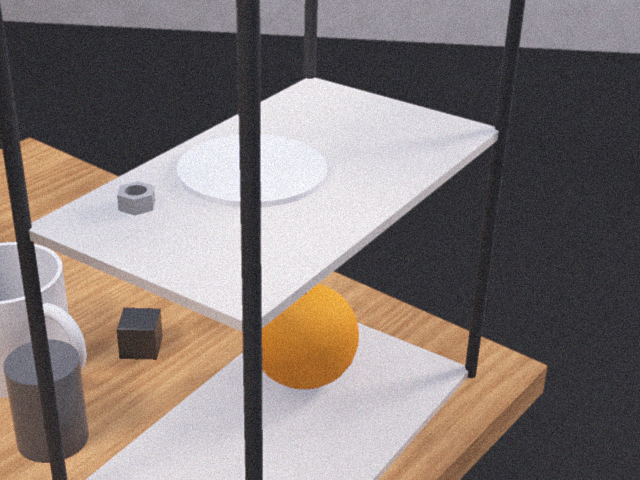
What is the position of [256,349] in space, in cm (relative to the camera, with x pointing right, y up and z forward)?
(-3.0, -5.1, 46.8)

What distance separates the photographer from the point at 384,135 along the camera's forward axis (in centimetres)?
65.0

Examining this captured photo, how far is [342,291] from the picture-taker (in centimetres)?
86.3

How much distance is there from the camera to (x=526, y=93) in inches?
136.80

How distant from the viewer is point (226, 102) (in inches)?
131.59

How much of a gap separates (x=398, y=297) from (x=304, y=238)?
184.7 centimetres

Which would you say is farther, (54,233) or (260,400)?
(54,233)

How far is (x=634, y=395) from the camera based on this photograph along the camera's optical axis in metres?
2.08

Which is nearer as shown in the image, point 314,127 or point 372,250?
point 314,127

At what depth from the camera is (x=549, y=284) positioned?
2.43 meters

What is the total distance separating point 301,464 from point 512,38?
0.31 metres

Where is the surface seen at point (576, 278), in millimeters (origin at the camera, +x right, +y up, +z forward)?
(629, -94, 2457)

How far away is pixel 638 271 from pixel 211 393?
1.96 meters

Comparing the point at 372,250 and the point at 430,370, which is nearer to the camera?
the point at 430,370

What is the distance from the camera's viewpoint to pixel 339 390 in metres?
0.74

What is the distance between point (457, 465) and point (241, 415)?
0.510ft

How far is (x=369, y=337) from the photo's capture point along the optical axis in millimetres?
796
